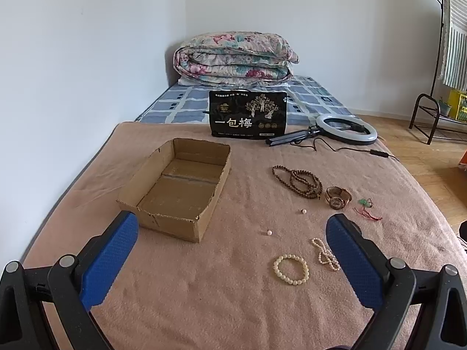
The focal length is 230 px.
- camera-nearest of the black snack bag at column 248, row 114 and the empty cardboard box at column 178, row 184: The empty cardboard box.
- camera-nearest of the folded quilt at column 235, row 59 and the watch at column 338, row 197: The watch.
- the black snack bag at column 248, row 114 width, estimated: 15 centimetres.
- the black snack bag at column 248, row 114 longest visible dimension: 24 centimetres.
